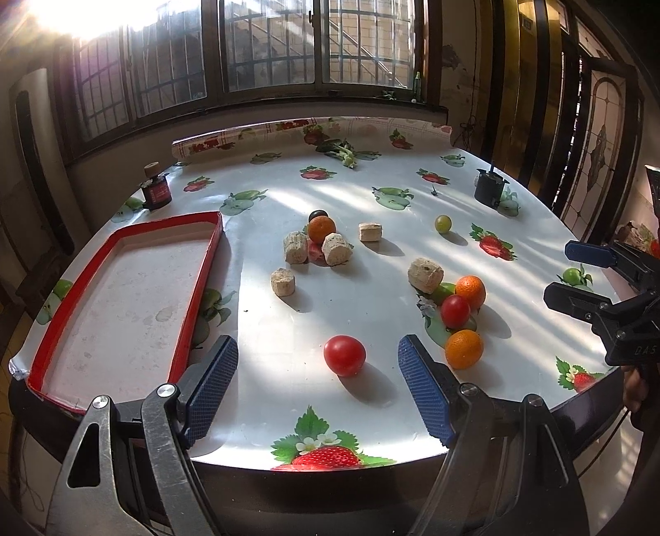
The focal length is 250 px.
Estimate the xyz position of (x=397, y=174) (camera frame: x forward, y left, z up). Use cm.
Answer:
(51.5, -17.7, 21.3)

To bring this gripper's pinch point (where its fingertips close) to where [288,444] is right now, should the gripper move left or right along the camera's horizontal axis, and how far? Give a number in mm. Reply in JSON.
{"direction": "left", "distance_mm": 20}

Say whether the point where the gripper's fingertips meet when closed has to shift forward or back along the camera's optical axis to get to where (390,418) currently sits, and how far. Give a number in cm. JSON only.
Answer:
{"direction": "forward", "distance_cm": 3.2}

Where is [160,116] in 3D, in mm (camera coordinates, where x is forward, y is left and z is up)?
(1220, 1042, 1022)

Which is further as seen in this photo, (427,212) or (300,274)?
(427,212)

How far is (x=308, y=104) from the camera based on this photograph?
1.201 m

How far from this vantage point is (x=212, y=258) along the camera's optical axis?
11.46 inches

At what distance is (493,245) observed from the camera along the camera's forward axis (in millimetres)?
318

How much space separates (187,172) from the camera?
23.29 inches

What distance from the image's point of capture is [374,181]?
1.568 ft

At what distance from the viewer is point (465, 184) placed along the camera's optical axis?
0.492m

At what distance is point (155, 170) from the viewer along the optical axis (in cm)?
40.3

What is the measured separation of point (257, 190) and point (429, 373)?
1.473 ft

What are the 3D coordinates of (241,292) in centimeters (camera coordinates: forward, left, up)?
(26.5, 8.1, -2.3)

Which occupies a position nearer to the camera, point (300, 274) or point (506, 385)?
point (506, 385)

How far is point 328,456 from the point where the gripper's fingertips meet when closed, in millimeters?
88

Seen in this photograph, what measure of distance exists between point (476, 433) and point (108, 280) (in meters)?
0.410

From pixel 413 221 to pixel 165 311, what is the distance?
356mm

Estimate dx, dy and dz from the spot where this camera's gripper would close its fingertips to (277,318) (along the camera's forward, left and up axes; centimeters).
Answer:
(10.8, 3.7, -1.1)

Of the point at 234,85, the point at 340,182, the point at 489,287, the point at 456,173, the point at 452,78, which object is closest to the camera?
the point at 489,287

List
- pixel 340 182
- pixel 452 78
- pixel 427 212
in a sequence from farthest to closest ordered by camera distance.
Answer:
pixel 452 78 > pixel 340 182 > pixel 427 212

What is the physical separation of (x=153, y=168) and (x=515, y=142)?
5.382ft

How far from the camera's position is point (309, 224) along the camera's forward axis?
0.316 metres

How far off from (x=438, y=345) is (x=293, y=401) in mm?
138

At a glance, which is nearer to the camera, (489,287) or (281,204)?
(489,287)

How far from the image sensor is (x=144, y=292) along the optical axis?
10.10 inches

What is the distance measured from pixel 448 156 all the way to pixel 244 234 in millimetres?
644
